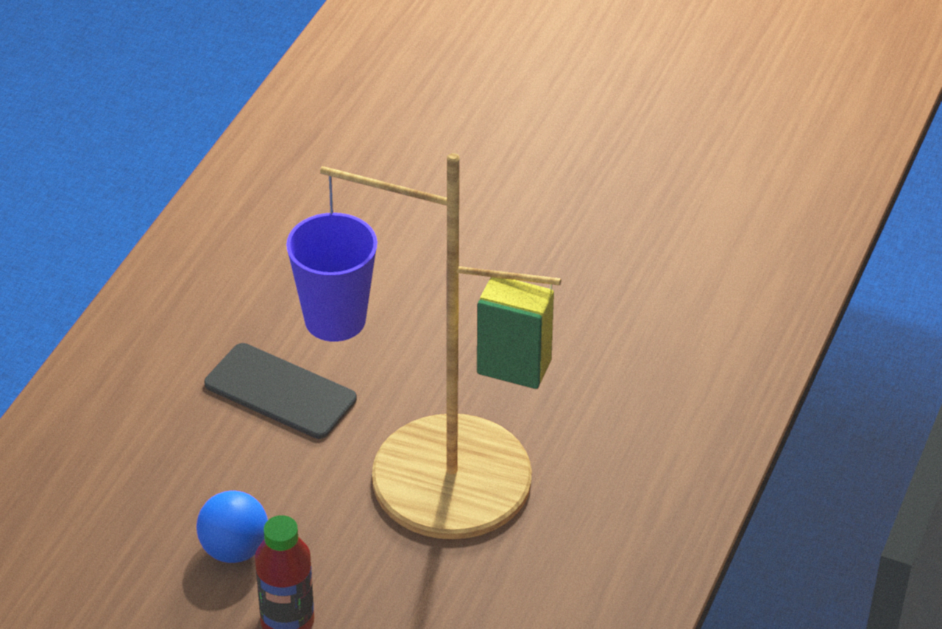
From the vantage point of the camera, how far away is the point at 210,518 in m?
2.20

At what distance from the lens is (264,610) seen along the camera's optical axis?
215.4 cm

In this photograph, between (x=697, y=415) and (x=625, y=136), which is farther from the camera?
(x=625, y=136)

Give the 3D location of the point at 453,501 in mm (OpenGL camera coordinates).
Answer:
(-16, -178, -2273)

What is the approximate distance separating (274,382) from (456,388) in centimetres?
25.3

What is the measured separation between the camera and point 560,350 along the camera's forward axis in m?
2.44

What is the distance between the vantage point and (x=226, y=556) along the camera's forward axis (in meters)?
2.20

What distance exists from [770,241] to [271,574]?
73.5 centimetres

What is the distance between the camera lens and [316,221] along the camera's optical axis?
6.930 feet

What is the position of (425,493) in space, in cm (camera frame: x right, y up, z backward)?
(-4.4, -17.1, -228.0)

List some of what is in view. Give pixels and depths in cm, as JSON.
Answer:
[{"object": "bottle", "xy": [284, 577], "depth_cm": 210.9}, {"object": "sponge", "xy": [514, 331], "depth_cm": 208.5}]

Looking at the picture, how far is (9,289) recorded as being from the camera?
383.9 cm

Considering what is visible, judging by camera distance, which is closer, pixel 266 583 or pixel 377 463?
pixel 266 583

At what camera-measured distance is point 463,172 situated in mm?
2629

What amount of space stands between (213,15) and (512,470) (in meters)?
2.22

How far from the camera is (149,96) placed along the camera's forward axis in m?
4.18

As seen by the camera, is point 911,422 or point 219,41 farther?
point 219,41

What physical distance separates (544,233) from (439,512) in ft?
1.37
